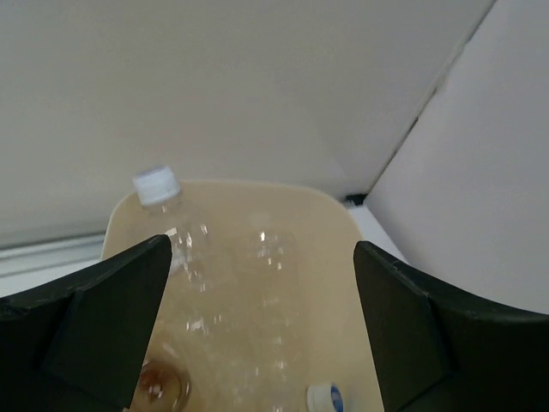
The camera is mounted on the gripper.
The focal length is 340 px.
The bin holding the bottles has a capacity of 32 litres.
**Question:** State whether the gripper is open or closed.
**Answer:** The gripper is open.

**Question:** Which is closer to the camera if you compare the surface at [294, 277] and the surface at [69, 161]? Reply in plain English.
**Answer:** Out of the surface at [294, 277] and the surface at [69, 161], closest to the camera is the surface at [294, 277].

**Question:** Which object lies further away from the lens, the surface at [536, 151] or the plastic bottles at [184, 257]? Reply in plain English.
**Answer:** Between the surface at [536, 151] and the plastic bottles at [184, 257], the greater distance from the camera belongs to the surface at [536, 151].

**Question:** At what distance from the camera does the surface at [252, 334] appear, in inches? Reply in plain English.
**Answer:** The z-distance from the camera to the surface at [252, 334] is 14.6 in.

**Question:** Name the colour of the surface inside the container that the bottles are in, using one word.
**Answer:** Beige

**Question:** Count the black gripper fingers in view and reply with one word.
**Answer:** Two

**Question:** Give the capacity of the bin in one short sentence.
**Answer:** The bin has a capacity of 32 litres.

